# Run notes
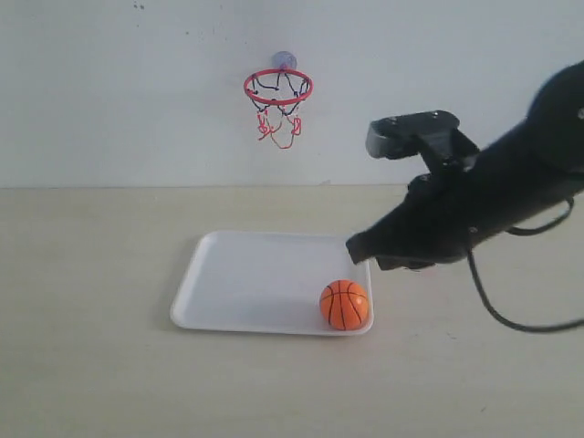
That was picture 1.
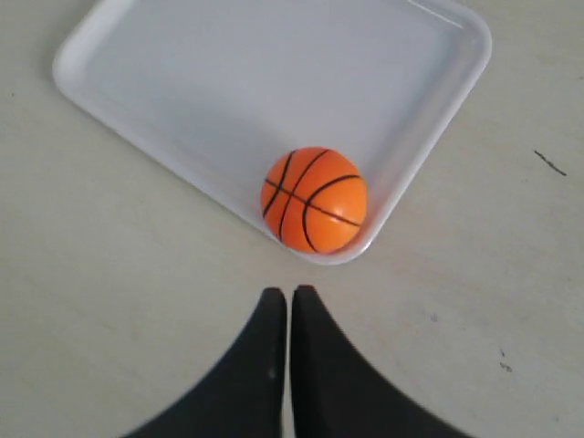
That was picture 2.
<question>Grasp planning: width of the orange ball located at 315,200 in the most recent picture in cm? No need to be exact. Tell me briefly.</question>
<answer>6 cm, roughly.</answer>
